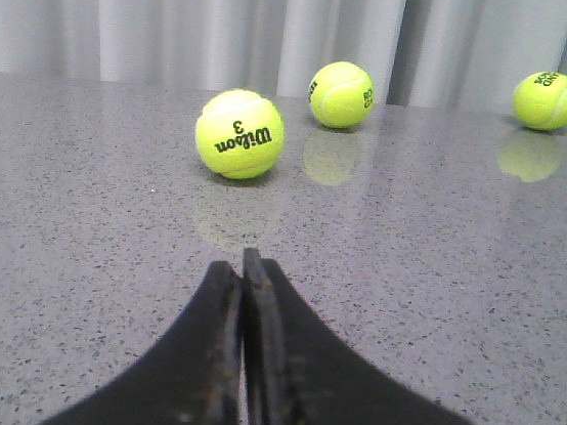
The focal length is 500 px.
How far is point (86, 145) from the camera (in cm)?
43.2
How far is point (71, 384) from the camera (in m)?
0.195
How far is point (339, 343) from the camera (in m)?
0.077
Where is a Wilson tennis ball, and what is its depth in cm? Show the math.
Pixel: (540, 94)
Edges: (539, 72), (539, 129)
Apparent size = 129 − 72 = 57 px
Physical size ≈ 6.3 cm
Depth = focal length × physical size ÷ apparent size = 500 × 6.3 ÷ 57 = 55.3 cm
